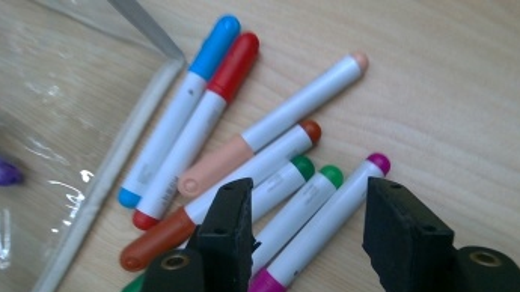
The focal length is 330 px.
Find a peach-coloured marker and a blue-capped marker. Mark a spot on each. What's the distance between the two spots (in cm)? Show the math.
Peach-coloured marker: pixel (216, 164), depth ≈ 18.7 cm
Blue-capped marker: pixel (225, 32), depth ≈ 20.4 cm
Offset in the image plane ≈ 8.4 cm
Depth offset = 20.4 − 18.7 = 1.7 cm
Total distance = √(offset in the image plane² + depth offset²) = √(8.4² + 1.7²) = 8.6 cm
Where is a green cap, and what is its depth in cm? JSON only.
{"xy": [300, 161], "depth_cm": 18.5}
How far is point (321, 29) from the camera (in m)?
0.216
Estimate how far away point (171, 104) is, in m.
0.198
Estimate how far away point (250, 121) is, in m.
0.206
